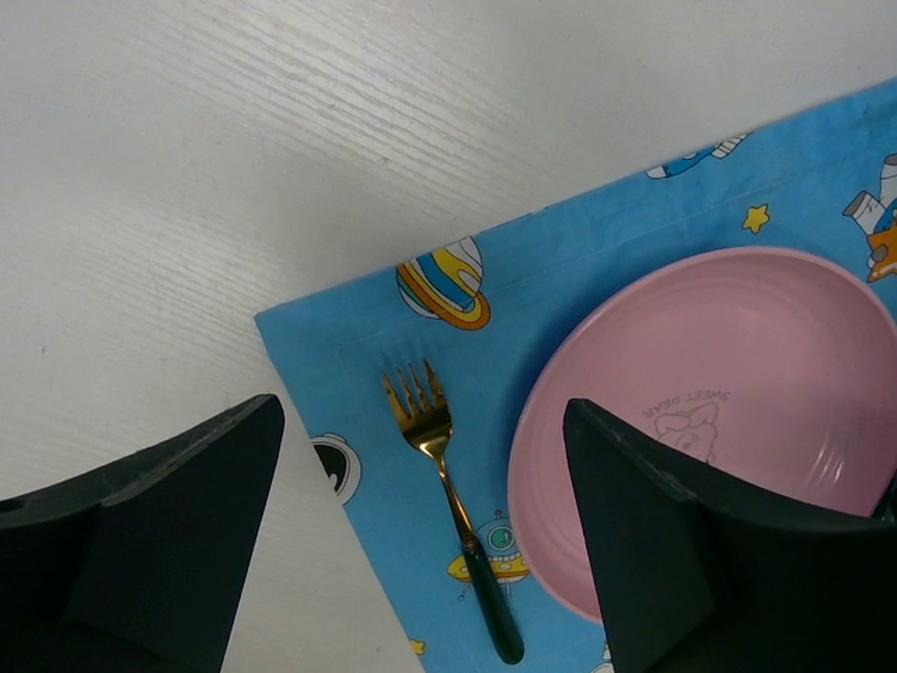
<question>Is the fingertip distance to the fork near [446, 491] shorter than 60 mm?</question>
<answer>No</answer>
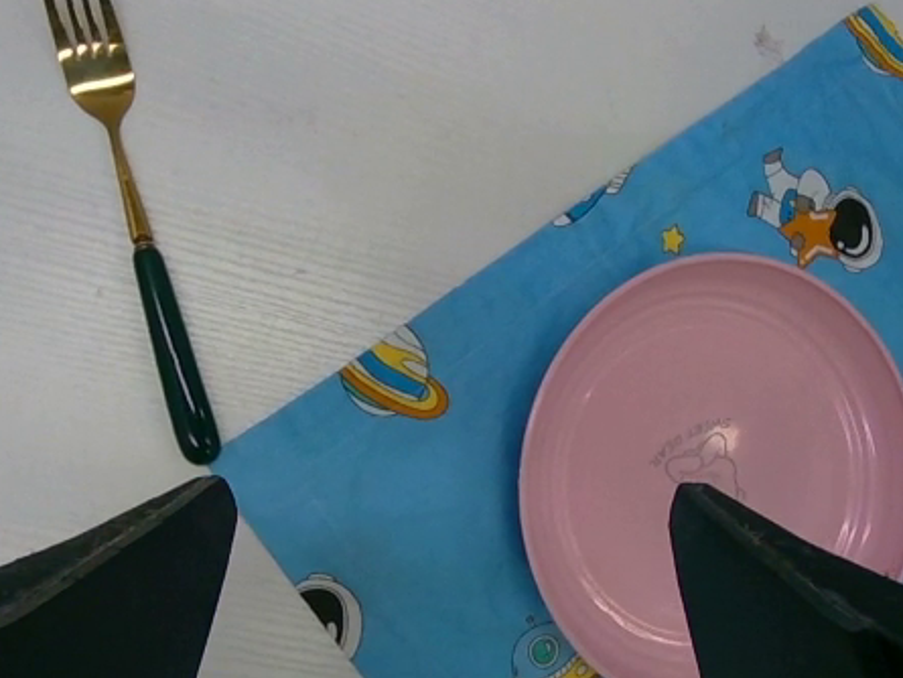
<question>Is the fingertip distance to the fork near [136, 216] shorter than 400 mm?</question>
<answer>Yes</answer>
